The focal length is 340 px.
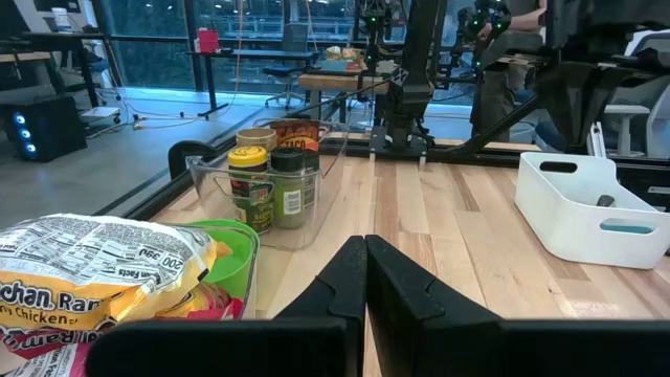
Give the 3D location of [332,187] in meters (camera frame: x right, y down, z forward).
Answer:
(-0.008, -0.007, 0.609)

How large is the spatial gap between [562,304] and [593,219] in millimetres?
110

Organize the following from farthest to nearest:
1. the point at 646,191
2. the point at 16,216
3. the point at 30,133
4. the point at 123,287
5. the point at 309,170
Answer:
the point at 30,133 > the point at 16,216 > the point at 646,191 > the point at 309,170 > the point at 123,287

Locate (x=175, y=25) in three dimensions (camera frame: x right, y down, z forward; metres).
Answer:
(-2.119, -2.179, 4.406)

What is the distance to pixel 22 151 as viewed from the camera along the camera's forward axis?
9.614ft

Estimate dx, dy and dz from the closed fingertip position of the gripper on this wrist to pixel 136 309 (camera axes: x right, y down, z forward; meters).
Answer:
(-0.118, 0.044, 0.071)

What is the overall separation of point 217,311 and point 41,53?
13.498ft

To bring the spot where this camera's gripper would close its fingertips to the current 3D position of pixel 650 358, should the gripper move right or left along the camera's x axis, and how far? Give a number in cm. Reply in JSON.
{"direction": "right", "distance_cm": 2.3}

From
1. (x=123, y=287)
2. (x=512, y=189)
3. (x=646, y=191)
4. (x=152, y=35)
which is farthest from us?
(x=152, y=35)

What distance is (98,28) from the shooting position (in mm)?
3781

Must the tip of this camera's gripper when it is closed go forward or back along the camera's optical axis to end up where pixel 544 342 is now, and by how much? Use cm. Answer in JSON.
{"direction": "back", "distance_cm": 7.4}

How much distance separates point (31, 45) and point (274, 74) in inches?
95.03

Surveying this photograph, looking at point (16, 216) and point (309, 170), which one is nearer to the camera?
point (309, 170)

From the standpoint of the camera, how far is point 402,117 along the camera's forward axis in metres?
0.711

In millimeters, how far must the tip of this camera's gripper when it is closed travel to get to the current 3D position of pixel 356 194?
481

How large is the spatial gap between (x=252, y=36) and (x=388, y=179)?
14.201 ft

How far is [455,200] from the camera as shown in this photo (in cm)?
57.2

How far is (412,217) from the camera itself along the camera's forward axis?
20.46 inches

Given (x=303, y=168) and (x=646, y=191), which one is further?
(x=646, y=191)

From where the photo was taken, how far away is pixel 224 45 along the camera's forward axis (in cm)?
439.5

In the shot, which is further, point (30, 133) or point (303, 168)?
point (30, 133)

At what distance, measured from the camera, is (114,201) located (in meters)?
2.362

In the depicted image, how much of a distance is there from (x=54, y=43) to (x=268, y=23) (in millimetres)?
2240

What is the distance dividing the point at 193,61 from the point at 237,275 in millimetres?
4974

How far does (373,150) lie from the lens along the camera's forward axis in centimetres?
73.9

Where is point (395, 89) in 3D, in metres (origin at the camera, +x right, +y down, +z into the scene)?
(0.118, -0.207, 0.685)

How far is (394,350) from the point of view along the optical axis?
73 mm
